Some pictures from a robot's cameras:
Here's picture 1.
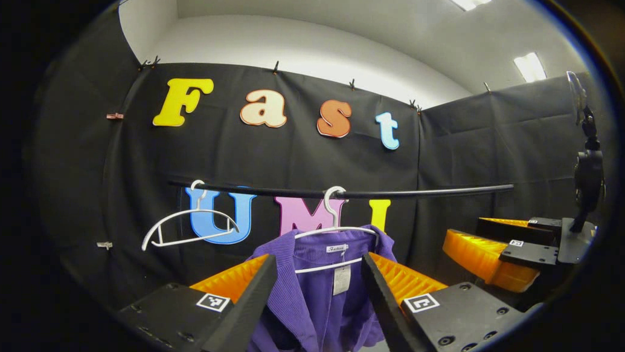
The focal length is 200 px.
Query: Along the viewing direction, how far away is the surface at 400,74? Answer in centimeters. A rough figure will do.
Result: Approximately 167 centimeters.
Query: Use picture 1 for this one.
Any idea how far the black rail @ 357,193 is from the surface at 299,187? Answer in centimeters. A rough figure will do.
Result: 57 centimeters
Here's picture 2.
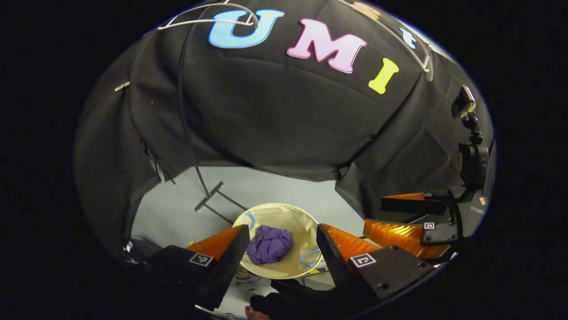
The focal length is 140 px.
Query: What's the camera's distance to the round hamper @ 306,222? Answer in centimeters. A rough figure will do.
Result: 57 centimeters.
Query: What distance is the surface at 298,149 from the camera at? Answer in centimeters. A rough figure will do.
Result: I'd estimate 92 centimeters.
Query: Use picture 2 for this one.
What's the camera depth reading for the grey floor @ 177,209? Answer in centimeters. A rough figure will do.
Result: The camera is 79 centimeters from the grey floor @ 177,209.
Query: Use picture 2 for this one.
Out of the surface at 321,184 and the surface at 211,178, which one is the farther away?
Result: I'd go with the surface at 321,184.
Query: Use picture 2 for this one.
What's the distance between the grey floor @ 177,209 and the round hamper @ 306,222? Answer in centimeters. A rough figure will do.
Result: Roughly 94 centimeters.
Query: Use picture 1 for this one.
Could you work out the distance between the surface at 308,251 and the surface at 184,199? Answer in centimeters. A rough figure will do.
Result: Roughly 70 centimeters.
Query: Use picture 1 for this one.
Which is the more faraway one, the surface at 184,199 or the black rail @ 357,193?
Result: The surface at 184,199 lies farther out.
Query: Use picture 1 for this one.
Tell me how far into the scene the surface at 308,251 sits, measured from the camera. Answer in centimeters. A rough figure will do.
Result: 36 centimeters from the camera.
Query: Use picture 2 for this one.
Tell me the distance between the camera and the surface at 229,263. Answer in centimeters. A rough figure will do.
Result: The camera is 8 centimeters from the surface at 229,263.
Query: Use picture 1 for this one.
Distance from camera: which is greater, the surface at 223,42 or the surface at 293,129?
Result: It's the surface at 223,42.
